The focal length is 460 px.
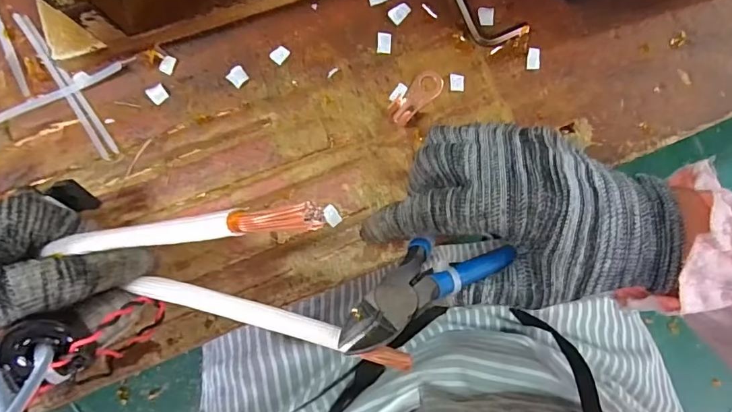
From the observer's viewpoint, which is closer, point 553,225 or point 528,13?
point 553,225

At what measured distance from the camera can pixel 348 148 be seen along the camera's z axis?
0.294 meters

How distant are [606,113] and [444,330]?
22.2 cm

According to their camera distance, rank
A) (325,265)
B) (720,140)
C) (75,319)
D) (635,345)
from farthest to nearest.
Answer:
(720,140) > (635,345) > (325,265) > (75,319)

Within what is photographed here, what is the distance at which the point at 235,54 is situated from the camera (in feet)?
0.993

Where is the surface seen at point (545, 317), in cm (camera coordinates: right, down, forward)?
(17.2, 10.7, 43.4)

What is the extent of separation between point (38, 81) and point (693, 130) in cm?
42.0

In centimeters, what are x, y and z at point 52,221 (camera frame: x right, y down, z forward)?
(-12.0, 0.6, 18.7)

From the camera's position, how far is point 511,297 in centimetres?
21.0

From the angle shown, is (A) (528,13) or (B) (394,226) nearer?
(B) (394,226)

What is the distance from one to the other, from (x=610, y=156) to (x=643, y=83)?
0.180 feet

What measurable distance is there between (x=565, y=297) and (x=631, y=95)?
16.2cm

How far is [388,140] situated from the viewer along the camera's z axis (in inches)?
11.52

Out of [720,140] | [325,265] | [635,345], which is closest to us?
[325,265]

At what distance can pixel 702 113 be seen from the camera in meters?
0.283

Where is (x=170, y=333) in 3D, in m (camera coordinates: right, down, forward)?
(-0.114, 0.074, 0.283)

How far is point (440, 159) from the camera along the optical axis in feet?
0.698

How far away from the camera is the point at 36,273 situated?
17.1 cm

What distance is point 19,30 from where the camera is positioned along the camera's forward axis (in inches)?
12.14

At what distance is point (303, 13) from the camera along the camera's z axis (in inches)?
11.96

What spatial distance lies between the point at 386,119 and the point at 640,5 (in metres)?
0.188

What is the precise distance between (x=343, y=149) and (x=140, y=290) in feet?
0.471

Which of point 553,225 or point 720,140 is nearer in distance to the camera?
point 553,225
